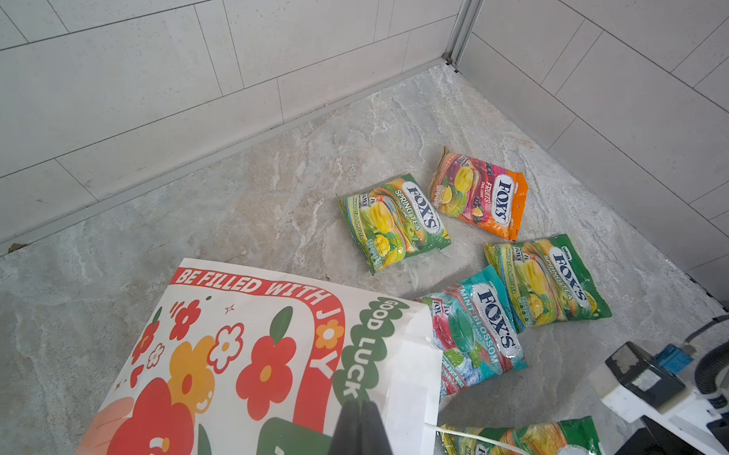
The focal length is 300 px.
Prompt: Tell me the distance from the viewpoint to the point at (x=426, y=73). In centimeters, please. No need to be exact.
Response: 70 cm

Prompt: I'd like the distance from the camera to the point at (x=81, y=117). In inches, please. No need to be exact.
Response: 15 in

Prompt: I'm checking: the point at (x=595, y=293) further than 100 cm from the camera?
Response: no

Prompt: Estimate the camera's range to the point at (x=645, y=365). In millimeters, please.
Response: 210 mm

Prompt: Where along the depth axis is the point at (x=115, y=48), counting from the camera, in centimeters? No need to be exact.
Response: 36 cm

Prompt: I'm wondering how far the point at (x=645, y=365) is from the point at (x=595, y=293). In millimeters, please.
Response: 304 mm

